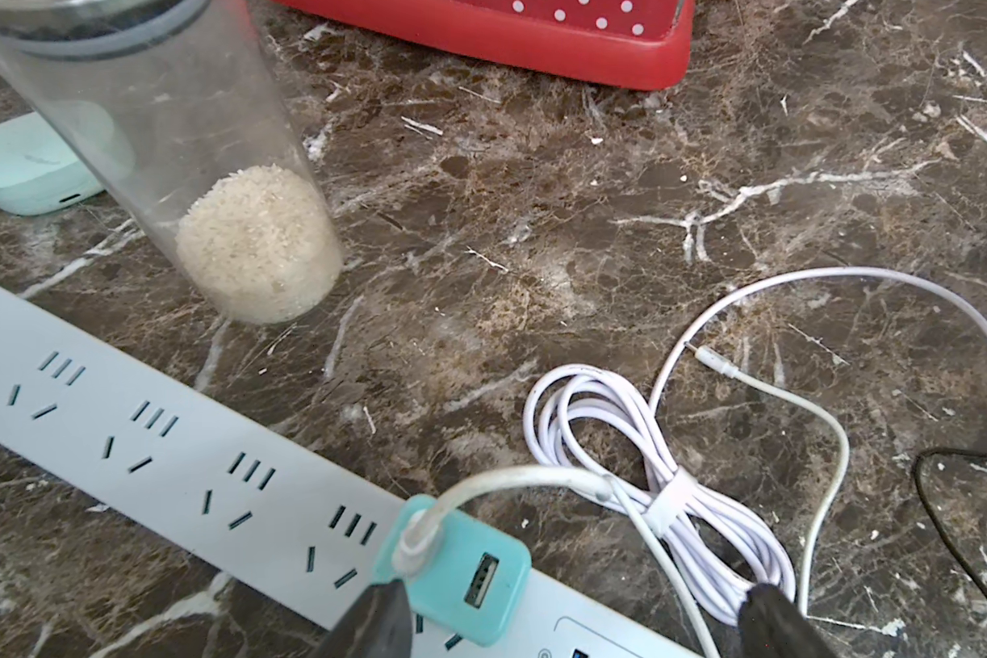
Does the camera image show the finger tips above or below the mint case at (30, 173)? below
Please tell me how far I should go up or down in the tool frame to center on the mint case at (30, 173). 2.6 cm up
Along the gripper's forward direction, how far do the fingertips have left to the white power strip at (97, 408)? 9.9 cm
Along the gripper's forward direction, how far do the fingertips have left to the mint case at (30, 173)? 18.5 cm
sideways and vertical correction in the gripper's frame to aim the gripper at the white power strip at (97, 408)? 17.4 cm left; 3.4 cm down
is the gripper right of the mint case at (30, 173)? yes
